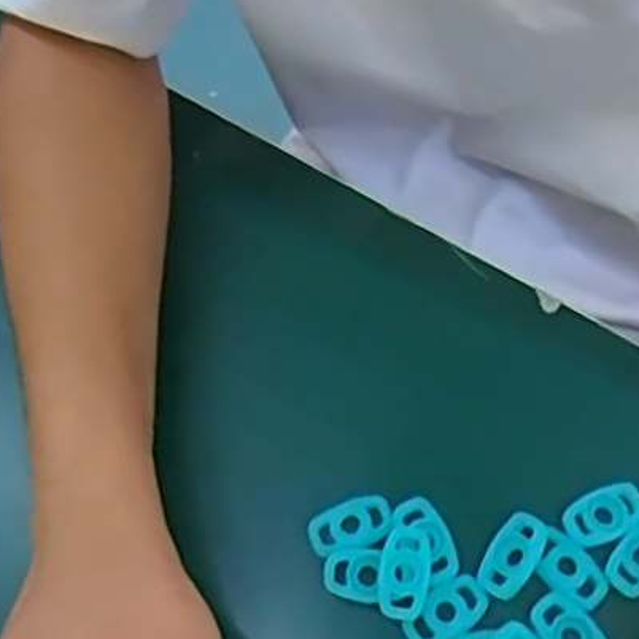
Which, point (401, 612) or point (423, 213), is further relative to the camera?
point (423, 213)

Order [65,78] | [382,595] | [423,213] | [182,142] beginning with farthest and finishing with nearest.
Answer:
[423,213]
[182,142]
[65,78]
[382,595]

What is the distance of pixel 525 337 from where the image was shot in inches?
18.56

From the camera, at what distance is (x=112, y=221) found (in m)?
0.353

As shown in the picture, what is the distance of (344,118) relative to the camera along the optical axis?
0.464 m

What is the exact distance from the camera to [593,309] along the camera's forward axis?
1.445 ft

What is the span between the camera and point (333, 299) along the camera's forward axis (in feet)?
1.491

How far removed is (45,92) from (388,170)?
200 millimetres

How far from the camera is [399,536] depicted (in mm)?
335

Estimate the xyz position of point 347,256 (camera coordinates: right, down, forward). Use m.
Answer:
(0.014, -0.032, 0.457)

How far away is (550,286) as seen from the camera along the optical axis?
1.435ft

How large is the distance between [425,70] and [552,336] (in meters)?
0.163

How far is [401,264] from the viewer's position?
468 mm

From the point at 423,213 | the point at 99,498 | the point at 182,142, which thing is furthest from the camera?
the point at 423,213

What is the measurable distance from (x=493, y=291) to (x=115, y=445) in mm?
244

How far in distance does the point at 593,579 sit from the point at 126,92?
10.56 inches

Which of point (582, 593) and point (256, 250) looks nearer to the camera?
point (582, 593)

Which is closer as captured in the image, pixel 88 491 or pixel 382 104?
pixel 88 491

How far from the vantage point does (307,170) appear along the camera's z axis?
44.8cm

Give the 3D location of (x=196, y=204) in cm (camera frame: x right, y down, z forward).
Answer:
(-5.7, -5.4, 41.6)

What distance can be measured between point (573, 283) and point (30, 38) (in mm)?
274

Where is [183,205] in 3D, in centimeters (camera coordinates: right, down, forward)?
(-6.2, -5.2, 41.1)

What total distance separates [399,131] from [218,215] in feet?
0.354
